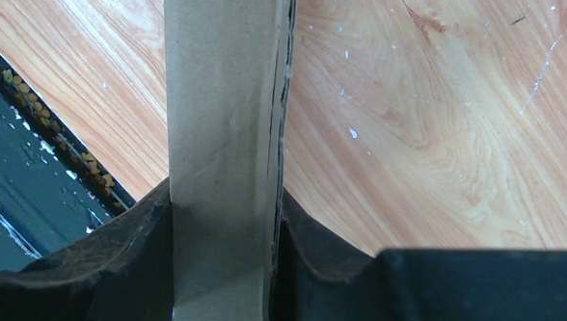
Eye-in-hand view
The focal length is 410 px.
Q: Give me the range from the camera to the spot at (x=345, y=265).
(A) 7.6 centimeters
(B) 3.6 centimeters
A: (A)
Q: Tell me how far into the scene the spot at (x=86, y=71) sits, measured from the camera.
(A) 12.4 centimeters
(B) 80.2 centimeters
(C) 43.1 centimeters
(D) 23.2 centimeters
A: (D)
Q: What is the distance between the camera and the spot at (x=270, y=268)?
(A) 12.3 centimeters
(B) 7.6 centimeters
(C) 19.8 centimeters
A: (A)
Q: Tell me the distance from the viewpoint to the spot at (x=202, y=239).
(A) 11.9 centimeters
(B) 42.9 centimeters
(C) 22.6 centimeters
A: (A)
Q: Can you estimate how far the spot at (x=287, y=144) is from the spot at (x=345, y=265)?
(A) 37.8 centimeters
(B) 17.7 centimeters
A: (B)
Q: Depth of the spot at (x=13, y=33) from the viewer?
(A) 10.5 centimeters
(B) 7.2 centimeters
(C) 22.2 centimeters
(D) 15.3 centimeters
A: (C)
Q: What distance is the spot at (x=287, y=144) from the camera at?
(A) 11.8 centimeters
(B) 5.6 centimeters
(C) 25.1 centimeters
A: (C)
